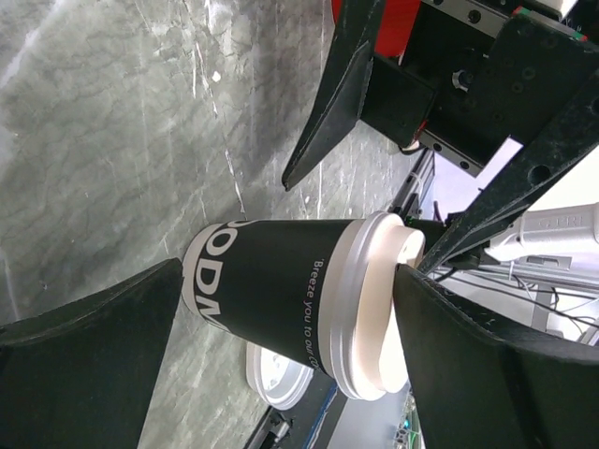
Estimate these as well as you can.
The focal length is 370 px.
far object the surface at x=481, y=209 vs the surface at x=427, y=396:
the surface at x=481, y=209
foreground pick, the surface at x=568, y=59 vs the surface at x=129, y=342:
the surface at x=129, y=342
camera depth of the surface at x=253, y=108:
25 cm
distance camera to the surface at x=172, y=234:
20 cm
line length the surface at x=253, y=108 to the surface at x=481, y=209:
16 cm
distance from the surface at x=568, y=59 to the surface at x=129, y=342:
19 cm
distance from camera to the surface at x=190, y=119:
20 cm
